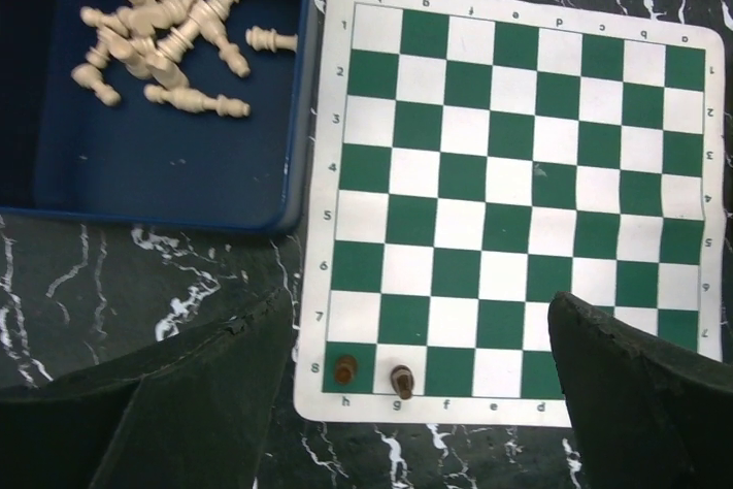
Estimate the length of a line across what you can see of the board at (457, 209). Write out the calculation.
Real span ≈ 33.5 cm
Edges: (309, 204), (724, 218)
Span in pixels = √((724 - 309)² + (218 - 204)²) = 415 px
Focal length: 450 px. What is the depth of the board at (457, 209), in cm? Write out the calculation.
Distance from the camera = focal length × real span / span in pixels = 450 × 33.5 / 415 = 36.3 cm
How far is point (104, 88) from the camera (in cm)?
30.4
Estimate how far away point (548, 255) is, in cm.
34.7
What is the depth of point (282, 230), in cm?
30.7
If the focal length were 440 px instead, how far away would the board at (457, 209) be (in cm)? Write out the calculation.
Distance from the camera = focal length × real span / span in pixels = 440 × 33.5 / 415 = 35.5 cm
